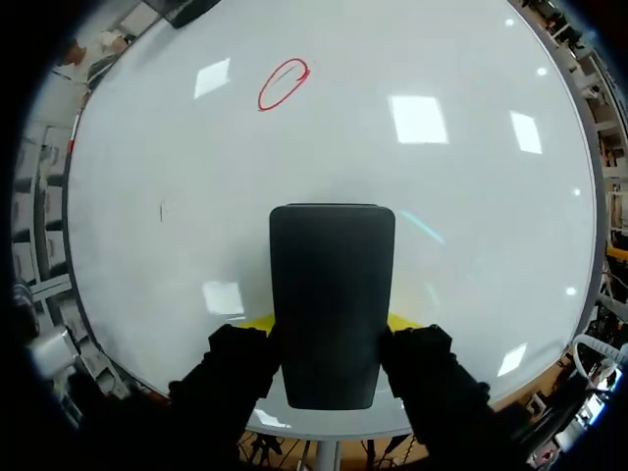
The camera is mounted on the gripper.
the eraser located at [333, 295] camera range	3.1 in
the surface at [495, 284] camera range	4.0 in
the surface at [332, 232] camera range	3.0 in
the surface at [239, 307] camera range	4.7 in
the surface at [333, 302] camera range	3.1 in
